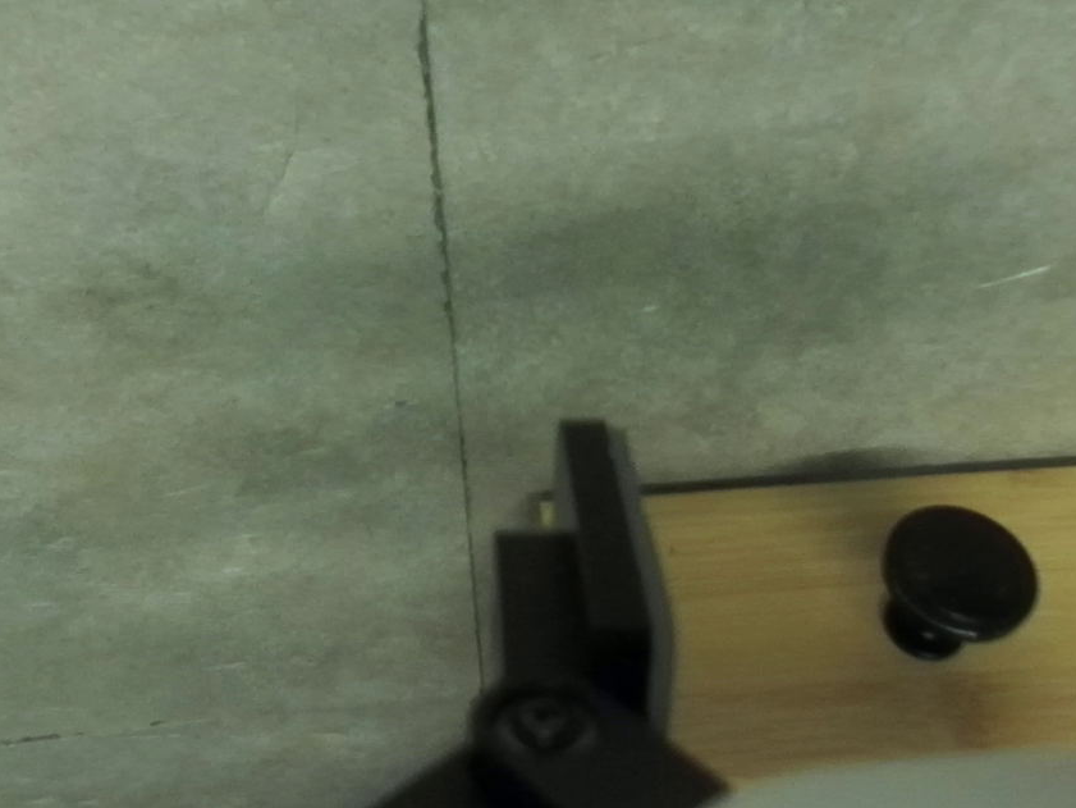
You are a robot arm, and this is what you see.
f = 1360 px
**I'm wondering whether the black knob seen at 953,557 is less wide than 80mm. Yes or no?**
Yes

